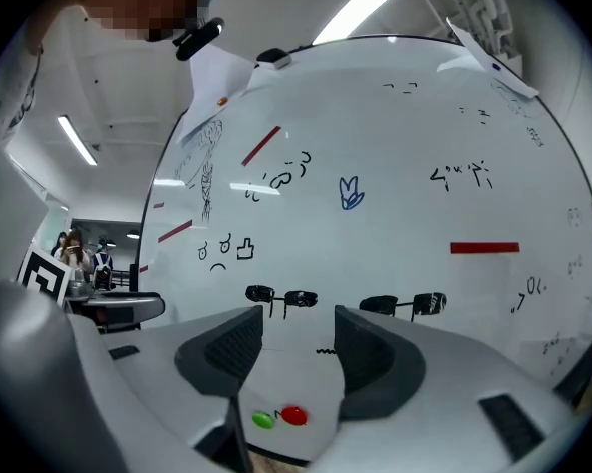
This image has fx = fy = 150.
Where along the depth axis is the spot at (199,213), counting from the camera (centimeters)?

21.8 cm

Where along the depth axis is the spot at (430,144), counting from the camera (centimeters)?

11.9 cm

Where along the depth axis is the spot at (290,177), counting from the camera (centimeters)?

17.0 cm

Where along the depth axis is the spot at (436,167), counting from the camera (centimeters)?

11.4 cm

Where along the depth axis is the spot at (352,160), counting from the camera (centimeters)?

14.8 cm

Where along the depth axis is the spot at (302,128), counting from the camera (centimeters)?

18.1 cm

